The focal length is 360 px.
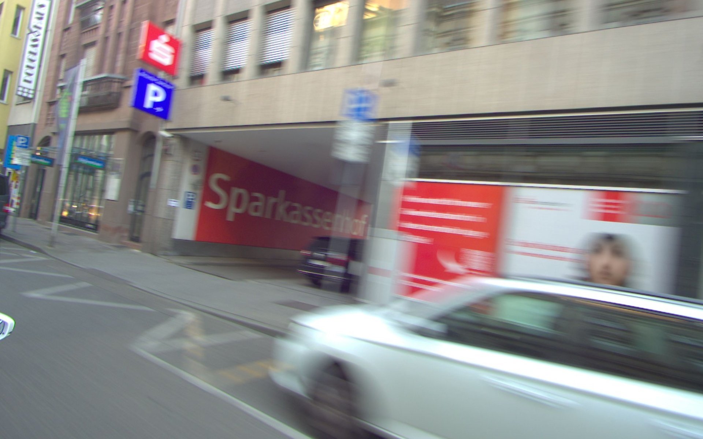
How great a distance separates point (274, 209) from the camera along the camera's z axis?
54.7ft

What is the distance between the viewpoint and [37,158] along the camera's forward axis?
617 inches

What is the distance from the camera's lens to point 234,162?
47.3ft

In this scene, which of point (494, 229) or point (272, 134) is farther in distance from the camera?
point (272, 134)

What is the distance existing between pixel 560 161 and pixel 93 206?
17263mm

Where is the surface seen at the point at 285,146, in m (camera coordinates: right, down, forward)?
(-2.17, -2.57, 11.65)

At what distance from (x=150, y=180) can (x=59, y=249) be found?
3.77 metres

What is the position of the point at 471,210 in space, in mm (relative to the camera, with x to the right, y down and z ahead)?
(2301, -348, 7038)

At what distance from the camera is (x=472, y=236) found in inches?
275

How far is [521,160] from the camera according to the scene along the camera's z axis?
771cm

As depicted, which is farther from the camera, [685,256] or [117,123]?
[117,123]

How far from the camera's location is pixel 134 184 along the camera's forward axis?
13560 millimetres

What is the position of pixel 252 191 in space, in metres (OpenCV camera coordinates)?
(-4.28, -1.57, 15.42)

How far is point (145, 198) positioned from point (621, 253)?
14863 millimetres

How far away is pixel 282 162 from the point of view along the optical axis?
14.6 meters

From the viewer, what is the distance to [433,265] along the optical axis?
7.29 meters

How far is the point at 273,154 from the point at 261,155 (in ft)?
2.22

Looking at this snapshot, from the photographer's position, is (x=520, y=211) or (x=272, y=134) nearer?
(x=520, y=211)

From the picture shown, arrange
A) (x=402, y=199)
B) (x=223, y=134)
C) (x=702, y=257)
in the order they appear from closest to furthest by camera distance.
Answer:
(x=702, y=257), (x=402, y=199), (x=223, y=134)

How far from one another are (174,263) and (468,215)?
370 inches

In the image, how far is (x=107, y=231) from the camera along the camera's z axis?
13393 millimetres

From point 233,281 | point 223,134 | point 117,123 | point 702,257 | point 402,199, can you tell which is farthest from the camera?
point 117,123

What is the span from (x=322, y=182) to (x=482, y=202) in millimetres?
11899
